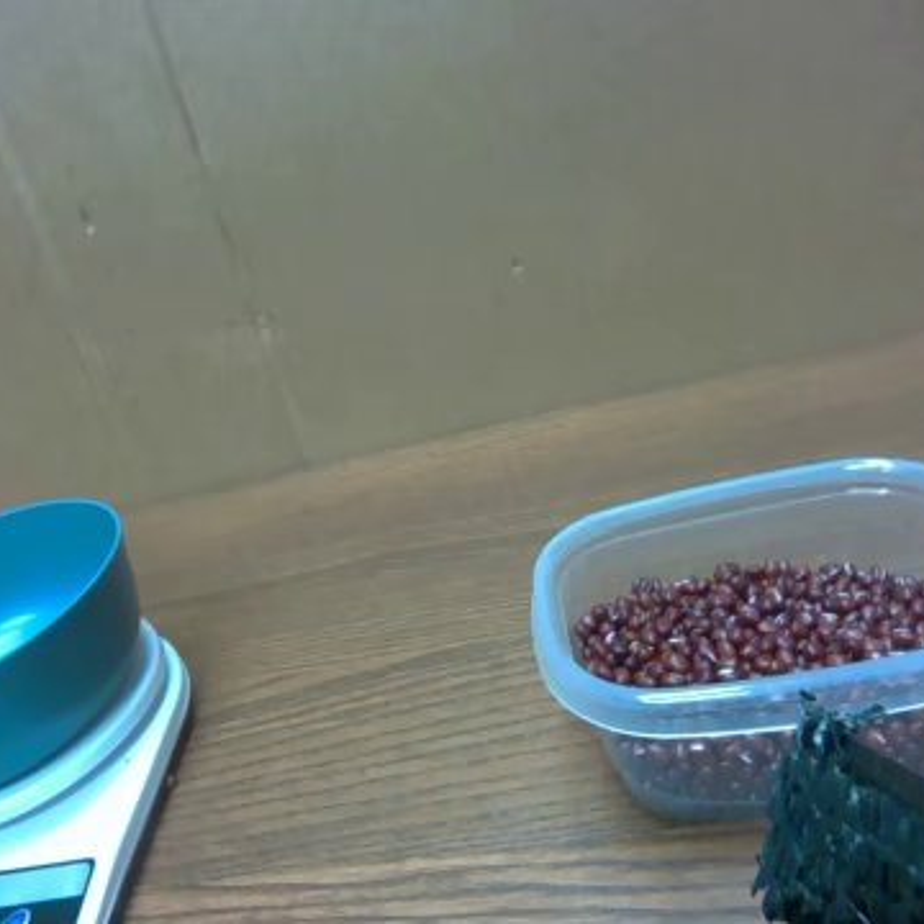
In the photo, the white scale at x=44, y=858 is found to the left of the gripper.
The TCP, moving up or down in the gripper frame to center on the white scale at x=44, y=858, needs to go 0.211 m down.
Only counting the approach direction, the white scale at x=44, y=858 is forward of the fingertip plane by 0.161 m.
